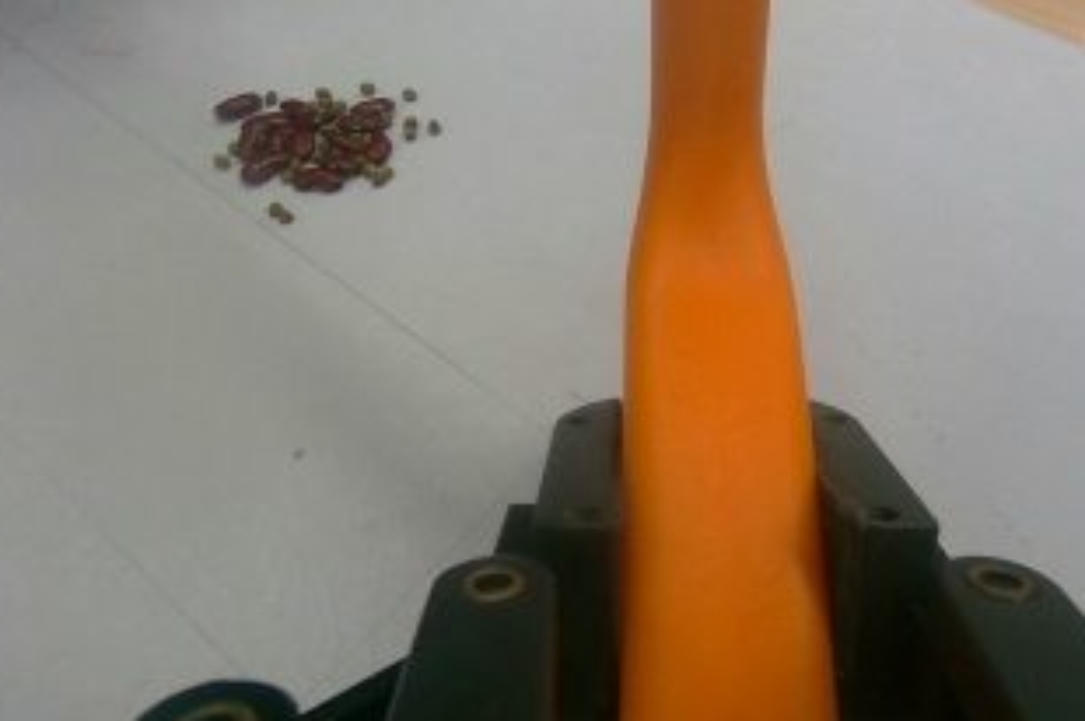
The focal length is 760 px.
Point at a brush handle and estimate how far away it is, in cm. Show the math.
Position in the image: (726, 351)
Endpoints: (624, 420), (810, 420)
Apparent size = 810 - 624 = 186 px
Physical size ≈ 2.3 cm
Distance = focal length * physical size / apparent size = 760 * 2.3 / 186 = 9.4 cm
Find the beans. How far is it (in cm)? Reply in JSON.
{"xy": [313, 141], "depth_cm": 26.3}
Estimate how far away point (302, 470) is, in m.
0.199
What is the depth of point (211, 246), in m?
0.238
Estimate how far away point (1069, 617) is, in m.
0.066
